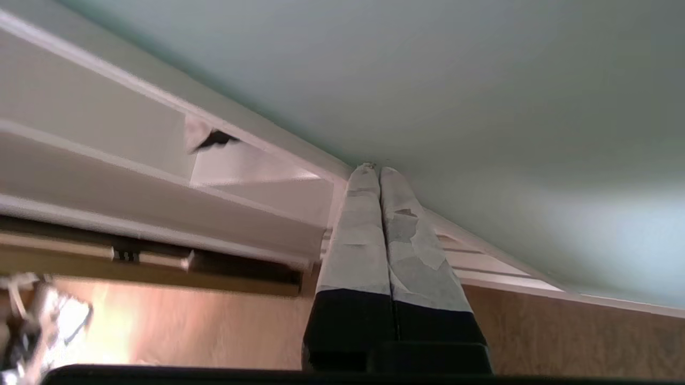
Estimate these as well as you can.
1. Estimate how far the spot at column 86, row 349 lies from the spot at column 217, row 353 in the physical scene. In meters, please. Format: JSON
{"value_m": 1.29}
2. Estimate how far the spot at column 483, row 296 lies from the spot at column 173, row 298 in the physical scene. In meters, please. Format: JSON
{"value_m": 1.35}
3. Estimate how far the spot at column 261, row 308 lies from the spot at column 114, row 304 in the physical scene. In meters, please. Format: JSON
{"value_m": 1.23}
4. What depth does the camera see the spot at column 217, row 353 at? In meters, please. Format: JSON
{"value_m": 1.28}
5. Range to the spot at column 86, row 349? In meters, please. Format: JSON
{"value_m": 1.99}
6. Need the closer of the spot at column 483, row 296 and the spot at column 183, row 301 to the camera. Format: JSON
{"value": "spot at column 483, row 296"}
